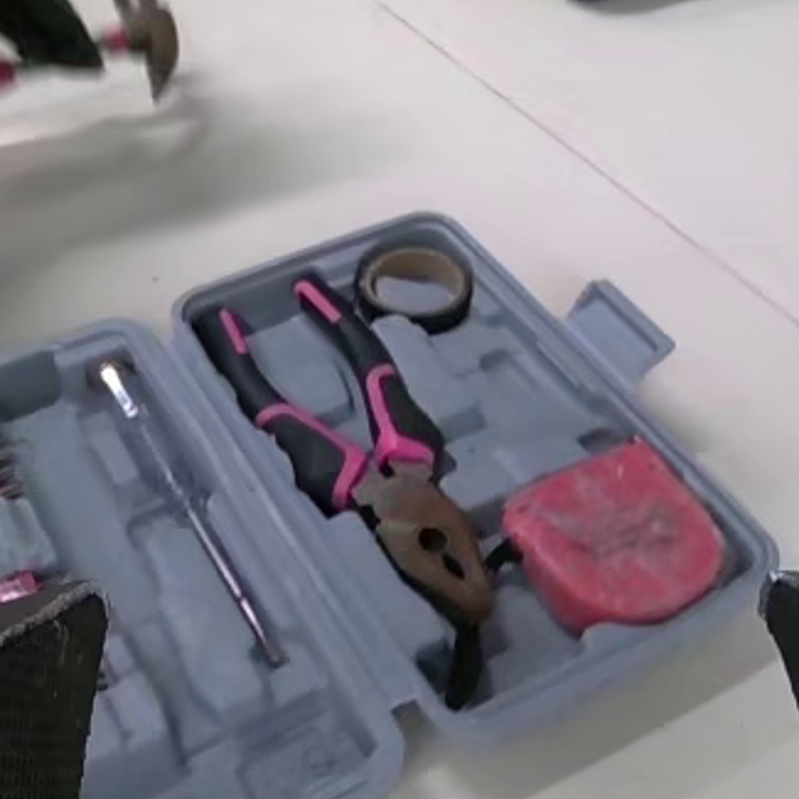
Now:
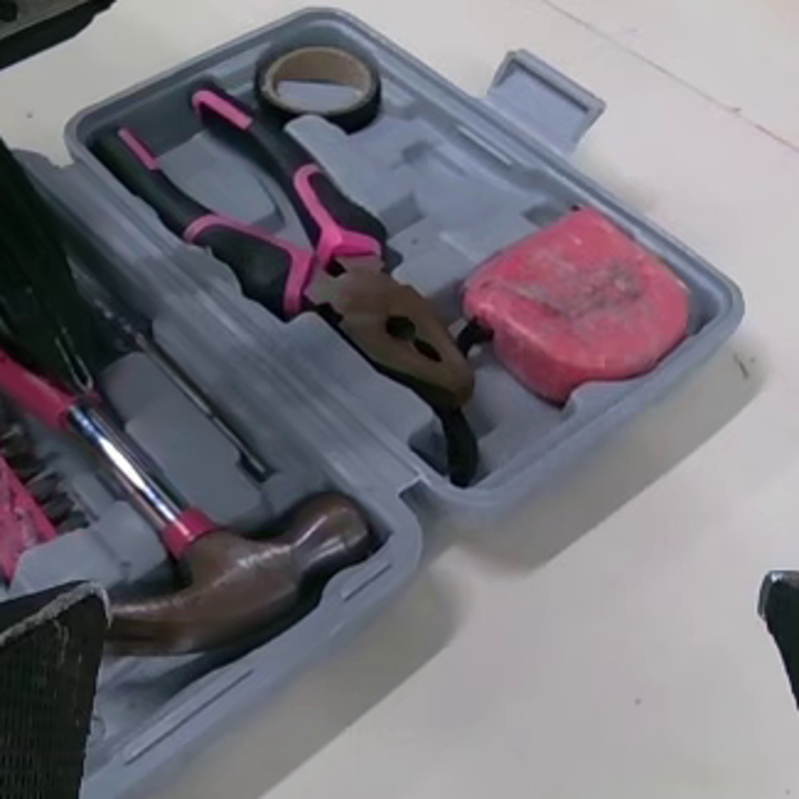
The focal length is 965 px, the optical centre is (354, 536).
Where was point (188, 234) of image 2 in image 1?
[258, 419]
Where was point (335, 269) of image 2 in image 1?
[387, 471]
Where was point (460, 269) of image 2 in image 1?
[505, 487]
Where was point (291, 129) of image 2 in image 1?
[376, 327]
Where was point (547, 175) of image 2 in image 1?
[610, 402]
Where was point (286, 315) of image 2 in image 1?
[330, 511]
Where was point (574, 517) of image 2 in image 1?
[567, 755]
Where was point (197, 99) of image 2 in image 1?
[298, 289]
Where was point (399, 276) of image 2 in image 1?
[445, 485]
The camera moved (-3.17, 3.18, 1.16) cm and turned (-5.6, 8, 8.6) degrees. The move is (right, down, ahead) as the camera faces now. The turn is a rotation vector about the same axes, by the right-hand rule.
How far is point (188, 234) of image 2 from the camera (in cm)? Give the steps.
Match in image 1: (258, 419)
Lens distortion: small
With the camera's turn undone = (258, 419) rotated by (5.6, -8, -8.6) degrees = (92, 345)
Disparity in y = 345 - 234 = 111 px
Pixels from centre = 345 - 536 = -191 px
Depth = (focal length * move down - pixels from centre * move ahead) / disparity = (965 * 3.18 - (-191) * 1.16) / 111 = (3068.7 - (-221.56)) / 111 = 3290.26 / 111 = 29.6 cm
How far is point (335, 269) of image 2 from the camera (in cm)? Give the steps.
Match in image 1: (387, 471)
Lens distortion: small
With the camera's turn undone = (387, 471) rotated by (5.6, -8, -8.6) degrees = (234, 381)
Disparity in y = 381 - 269 = 112 px
Pixels from centre = 381 - 536 = -155 px
Depth = (focal length * move down - pixels from centre * move ahead) / disparity = (965 * 3.18 - (-155) * 1.16) / 112 = (3068.7 - (-179.8)) / 112 = 3248.5 / 112 = 29.0 cm
